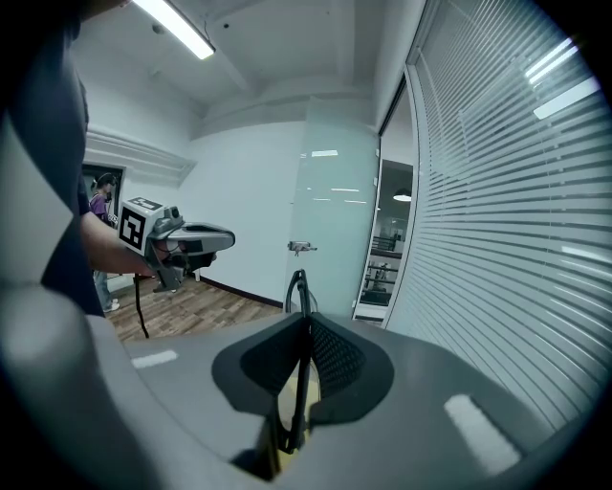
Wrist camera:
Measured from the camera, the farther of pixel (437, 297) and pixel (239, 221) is pixel (239, 221).
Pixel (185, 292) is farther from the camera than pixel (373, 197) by 0.23 m.
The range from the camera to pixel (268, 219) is 1.77 m.
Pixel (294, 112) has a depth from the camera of 1.55 m.
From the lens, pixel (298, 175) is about 1.04 m away.
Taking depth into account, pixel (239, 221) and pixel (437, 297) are 2.07 m apart.
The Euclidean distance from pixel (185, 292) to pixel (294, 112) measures 2.96 m.
